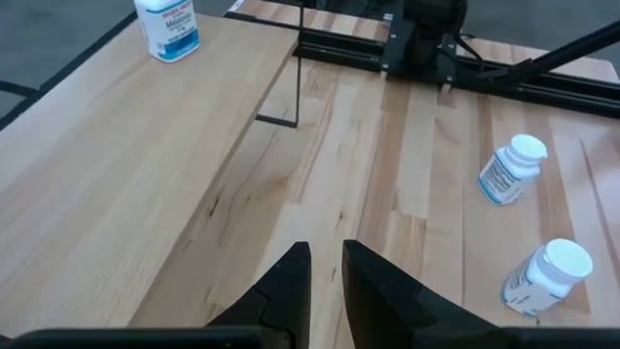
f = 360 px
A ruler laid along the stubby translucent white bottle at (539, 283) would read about 9.0 centimetres.
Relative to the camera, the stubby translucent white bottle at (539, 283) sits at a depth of 33.3 centimetres.
